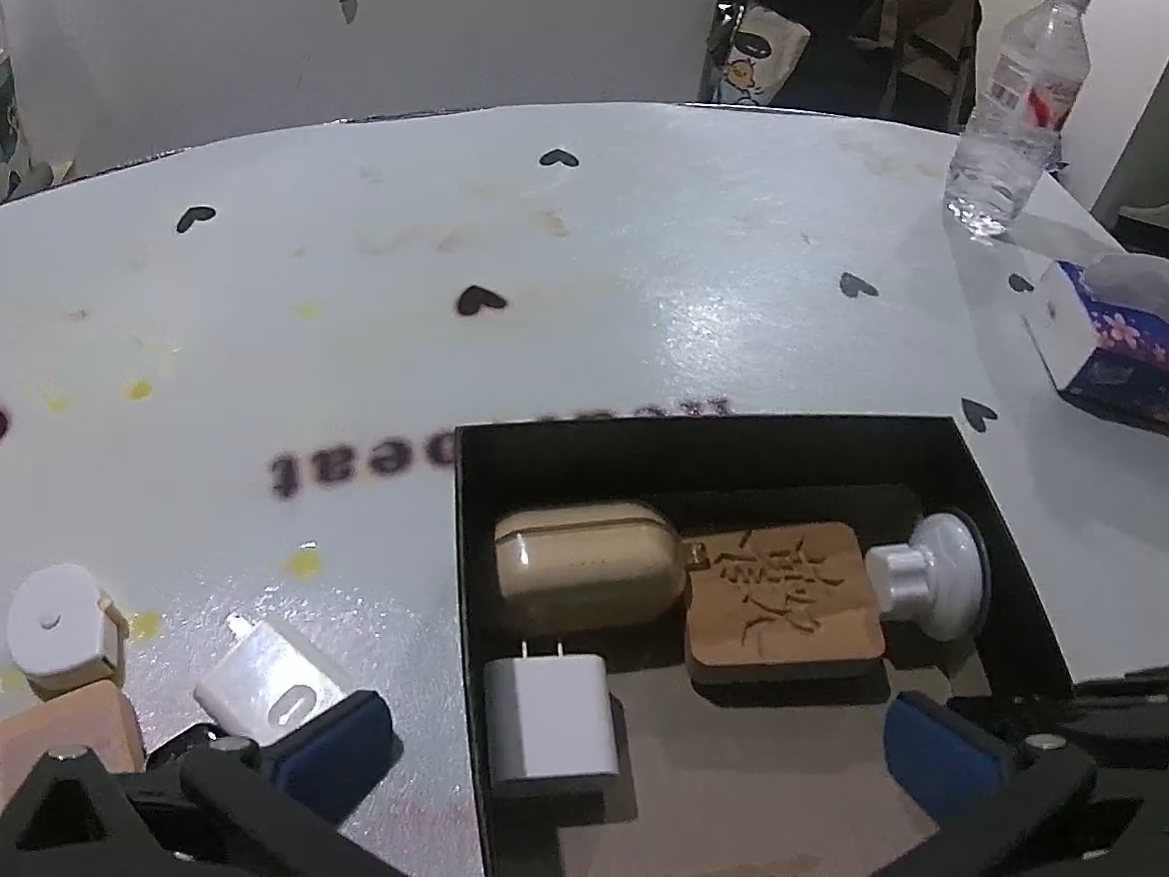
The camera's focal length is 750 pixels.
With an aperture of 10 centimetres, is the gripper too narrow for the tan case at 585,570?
nope
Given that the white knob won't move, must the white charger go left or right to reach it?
right
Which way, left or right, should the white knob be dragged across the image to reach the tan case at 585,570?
left
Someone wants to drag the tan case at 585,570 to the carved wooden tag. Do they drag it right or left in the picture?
right
